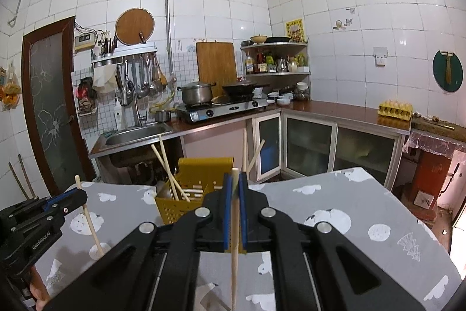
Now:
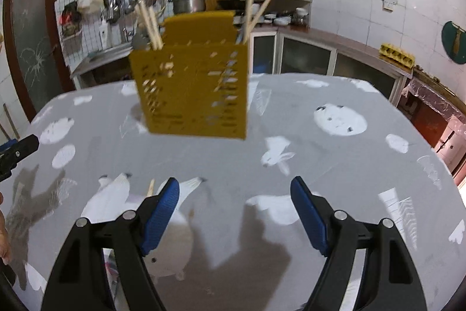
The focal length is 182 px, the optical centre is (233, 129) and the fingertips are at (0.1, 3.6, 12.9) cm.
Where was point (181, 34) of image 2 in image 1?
[192, 174]
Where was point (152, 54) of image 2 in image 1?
[172, 202]
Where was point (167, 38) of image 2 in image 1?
[182, 177]
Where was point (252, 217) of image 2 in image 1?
[248, 308]
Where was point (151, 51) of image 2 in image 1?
[172, 199]
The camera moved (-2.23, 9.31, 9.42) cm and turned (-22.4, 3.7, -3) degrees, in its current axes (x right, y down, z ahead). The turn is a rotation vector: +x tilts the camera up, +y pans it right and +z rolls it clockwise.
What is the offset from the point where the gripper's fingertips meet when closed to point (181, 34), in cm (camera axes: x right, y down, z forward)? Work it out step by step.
Same point in image 1: (192, 174)
Lens distortion: too large to triangulate
Estimated depth ≈ 23.8 cm
Right of the camera ≈ -8.0 cm
Down from the camera ≈ -14.4 cm
Offset = (right, down, depth) - fingertips = (-8.0, -14.4, 23.8) - (0.1, 3.6, 12.9) = (-8.1, -18.0, 10.9) cm
Between the fingers? no
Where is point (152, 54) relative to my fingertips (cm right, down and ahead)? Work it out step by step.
Same point in image 1: (172, 202)
Lens distortion: too large to triangulate
Estimated depth ≈ 18.8 cm
Right of the camera ≈ -9.8 cm
Down from the camera ≈ -9.0 cm
Offset = (right, down, depth) - fingertips = (-9.8, -9.0, 18.8) - (0.1, 3.6, 12.9) = (-9.9, -12.6, 5.9) cm
Between the fingers? no
